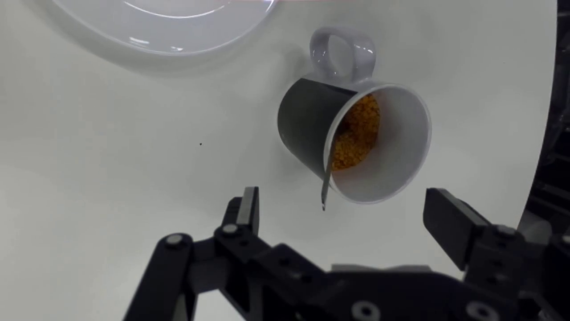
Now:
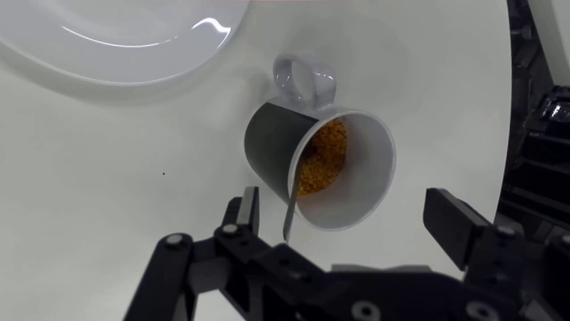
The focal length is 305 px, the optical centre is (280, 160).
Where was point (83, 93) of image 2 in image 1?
[131, 62]
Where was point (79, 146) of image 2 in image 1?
[126, 112]
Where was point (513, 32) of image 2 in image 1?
[560, 14]
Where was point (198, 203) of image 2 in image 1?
[231, 174]
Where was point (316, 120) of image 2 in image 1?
[354, 93]
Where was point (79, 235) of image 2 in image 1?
[123, 197]
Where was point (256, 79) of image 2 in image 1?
[292, 55]
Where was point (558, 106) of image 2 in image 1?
out of view
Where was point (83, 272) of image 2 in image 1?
[125, 231]
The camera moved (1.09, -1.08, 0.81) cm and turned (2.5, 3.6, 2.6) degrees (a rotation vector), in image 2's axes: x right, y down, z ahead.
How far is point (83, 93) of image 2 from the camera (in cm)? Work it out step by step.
In image 1: (131, 62)
Lens distortion: small
Corrected for the turn = (131, 62) rotated by (-2.5, -3.6, -2.6) degrees = (104, 81)
Parallax in x = 104 - 83 = 21 px
Pixels from centre = 104 - 280 = -176 px
Depth = (focal length * move right - pixels from centre * move ahead) / parallax = (305 * 1.09 - (-176) * 0.81) / 21 = (332.45 - (-142.56)) / 21 = 475.01 / 21 = 22.6 cm
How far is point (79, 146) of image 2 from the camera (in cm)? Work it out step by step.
In image 1: (126, 112)
Lens distortion: small
Corrected for the turn = (126, 112) rotated by (-2.5, -3.6, -2.6) degrees = (100, 132)
Parallax in x = 100 - 79 = 21 px
Pixels from centre = 100 - 280 = -180 px
Depth = (focal length * move right - pixels from centre * move ahead) / parallax = (305 * 1.09 - (-180) * 0.81) / 21 = (332.45 - (-145.8)) / 21 = 478.25 / 21 = 22.8 cm
